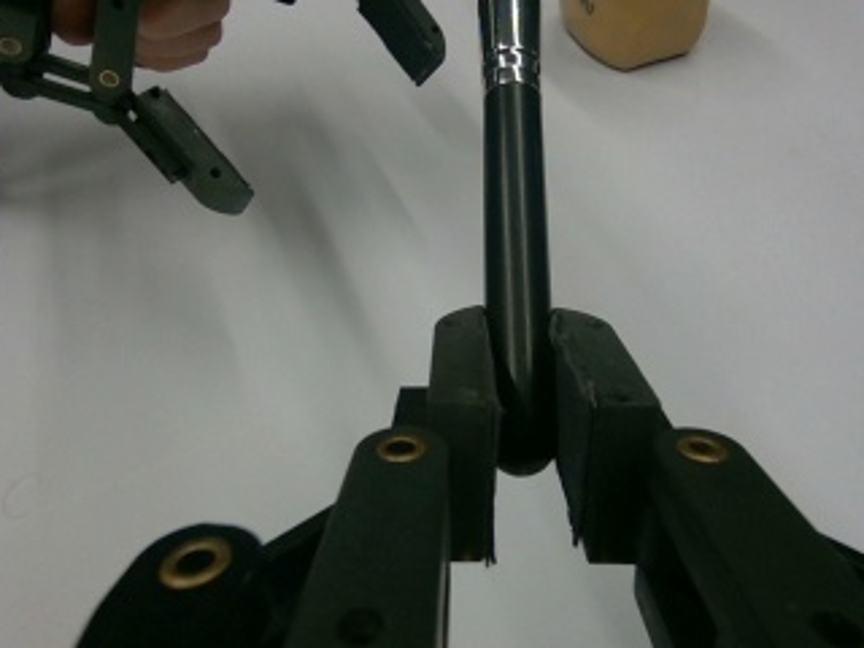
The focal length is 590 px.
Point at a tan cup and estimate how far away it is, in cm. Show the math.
Location: (635, 33)
Edge pixels: (571, 35), (700, 35)
Span in the image = 700 - 571 = 129 px
Real span ≈ 6.7 cm
Depth = focal length * real span / span in the image = 590 * 6.7 / 129 = 30.6 cm
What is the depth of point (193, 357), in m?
0.217
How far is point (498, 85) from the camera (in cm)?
11.9
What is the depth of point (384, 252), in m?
0.244
